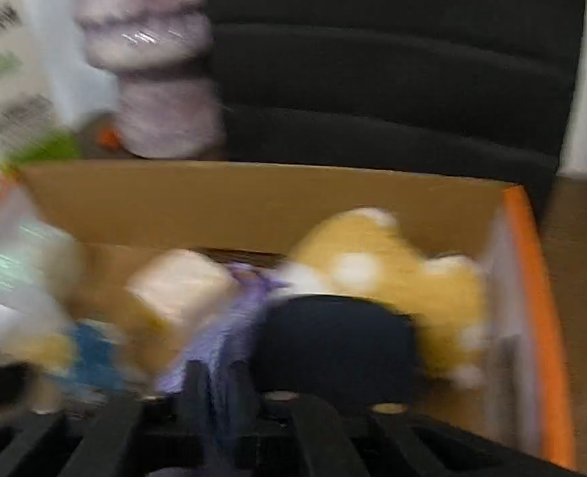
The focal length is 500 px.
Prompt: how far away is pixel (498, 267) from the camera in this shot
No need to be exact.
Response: about 0.25 metres

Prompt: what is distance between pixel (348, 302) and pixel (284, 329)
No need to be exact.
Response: about 0.03 metres

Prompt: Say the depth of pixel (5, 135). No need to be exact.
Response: about 0.36 metres

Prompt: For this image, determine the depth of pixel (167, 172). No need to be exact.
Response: about 0.29 metres

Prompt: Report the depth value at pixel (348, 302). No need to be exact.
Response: about 0.20 metres

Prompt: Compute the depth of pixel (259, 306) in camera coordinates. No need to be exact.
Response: about 0.20 metres

